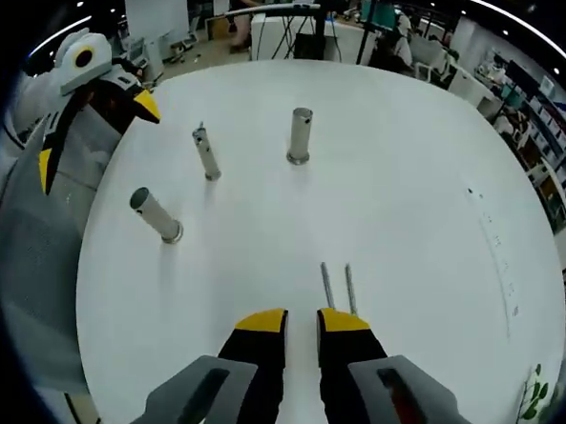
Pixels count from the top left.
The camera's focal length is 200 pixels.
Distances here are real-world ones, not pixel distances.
Euclidean distance pixel [209, 125] to pixel [219, 155] - 8 cm
lens-to-pixel [272, 288] distance - 16 cm
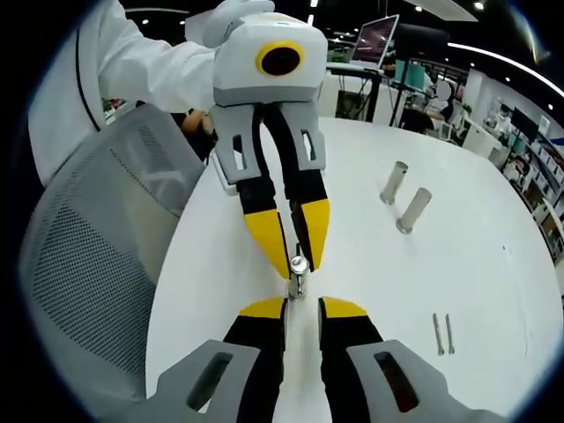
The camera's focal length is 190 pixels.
Euclidean distance pixel [203, 307] to pixel [376, 246] - 20 cm
lens-to-pixel [178, 206] distance - 27 cm
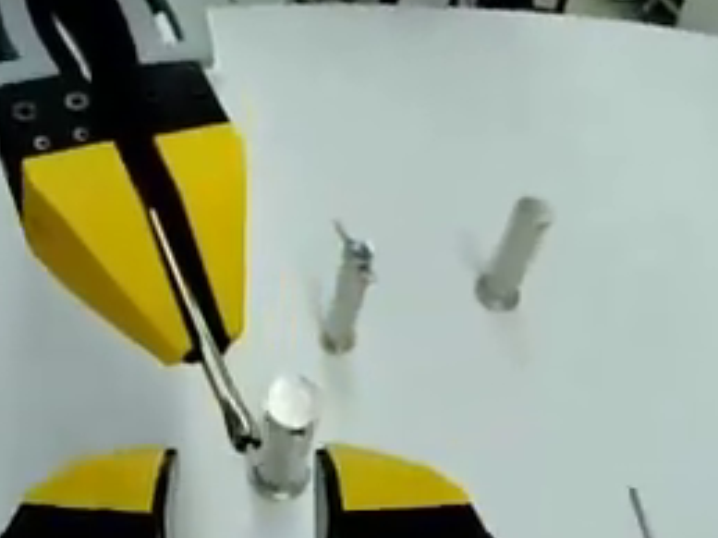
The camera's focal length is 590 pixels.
Euclidean distance pixel [87, 289] to pixel [486, 483] - 21 cm
lens-to-pixel [486, 483] distance - 25 cm
